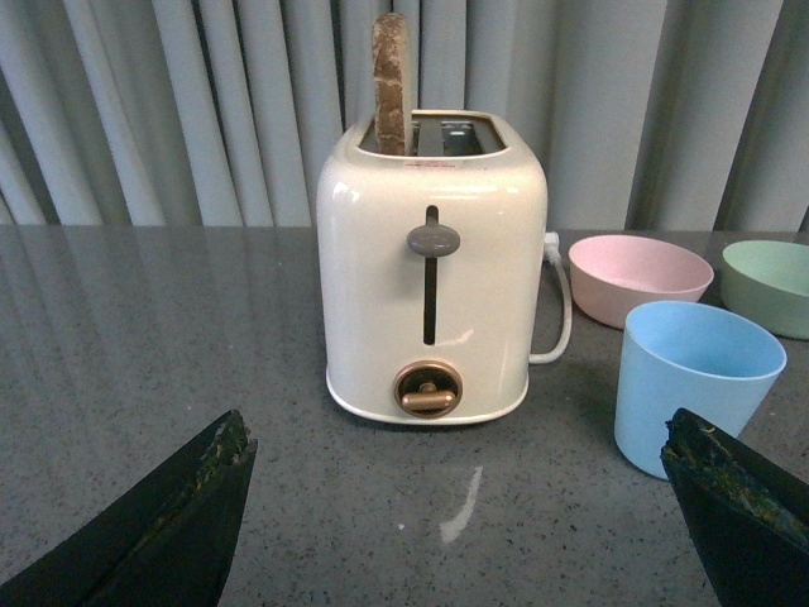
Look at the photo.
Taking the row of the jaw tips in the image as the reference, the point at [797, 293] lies above it.
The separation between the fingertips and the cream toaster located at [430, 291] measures 16.0 cm.
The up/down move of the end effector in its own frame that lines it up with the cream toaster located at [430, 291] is 5.1 cm down.
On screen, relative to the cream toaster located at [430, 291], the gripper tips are lower.
